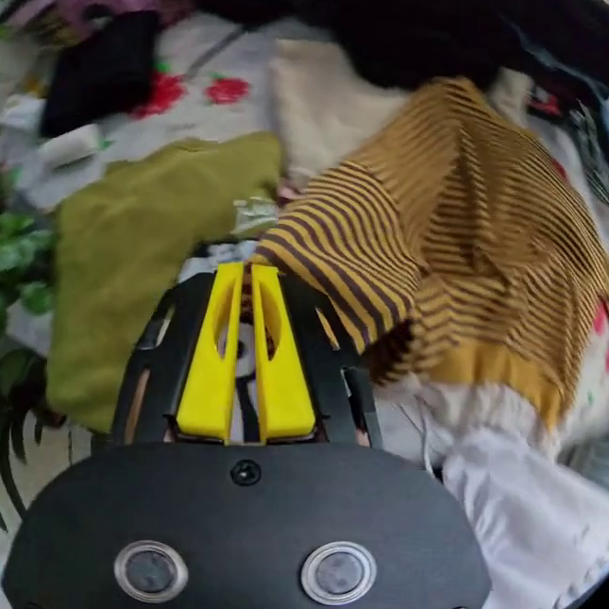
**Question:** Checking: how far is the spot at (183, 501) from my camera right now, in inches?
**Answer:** approx. 1.7 inches

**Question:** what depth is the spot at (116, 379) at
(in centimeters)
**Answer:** approx. 24.0 centimeters

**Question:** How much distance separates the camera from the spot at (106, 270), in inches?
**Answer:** approx. 9.8 inches

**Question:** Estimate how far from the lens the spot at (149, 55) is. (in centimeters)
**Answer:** approx. 30.8 centimeters

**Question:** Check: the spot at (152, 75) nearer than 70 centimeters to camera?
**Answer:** yes

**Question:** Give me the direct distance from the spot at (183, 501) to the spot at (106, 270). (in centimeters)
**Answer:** approx. 30.3 centimeters

